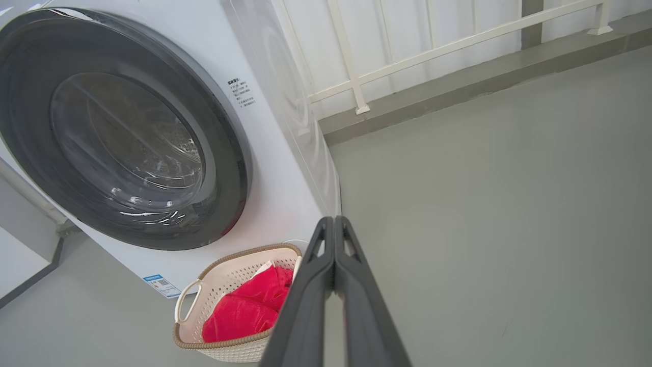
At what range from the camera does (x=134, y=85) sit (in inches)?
16.62

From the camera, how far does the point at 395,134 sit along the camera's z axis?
3.986ft

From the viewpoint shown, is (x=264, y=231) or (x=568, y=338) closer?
(x=568, y=338)

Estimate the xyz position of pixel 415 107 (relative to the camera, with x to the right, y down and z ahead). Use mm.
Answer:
(449, -481, 1241)

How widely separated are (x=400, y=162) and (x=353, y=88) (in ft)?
1.839

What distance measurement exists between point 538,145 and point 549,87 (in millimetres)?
484

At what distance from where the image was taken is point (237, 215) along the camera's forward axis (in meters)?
0.547

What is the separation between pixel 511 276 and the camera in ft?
1.654

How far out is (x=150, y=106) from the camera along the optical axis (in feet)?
1.516

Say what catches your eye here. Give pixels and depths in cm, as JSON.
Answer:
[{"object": "basket", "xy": [223, 262], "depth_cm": 66.6}, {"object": "white railing", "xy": [448, 45], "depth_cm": 120.0}]

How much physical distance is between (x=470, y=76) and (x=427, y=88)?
0.206 m

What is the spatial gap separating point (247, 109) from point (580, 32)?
1754 mm

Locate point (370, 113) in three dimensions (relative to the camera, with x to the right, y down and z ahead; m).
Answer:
(0.241, -0.483, 1.328)

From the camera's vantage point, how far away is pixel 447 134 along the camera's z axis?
103.6 centimetres

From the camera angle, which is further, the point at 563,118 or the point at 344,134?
the point at 344,134

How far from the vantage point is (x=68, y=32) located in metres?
0.346

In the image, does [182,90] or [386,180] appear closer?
[182,90]

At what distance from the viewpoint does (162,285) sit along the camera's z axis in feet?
2.530
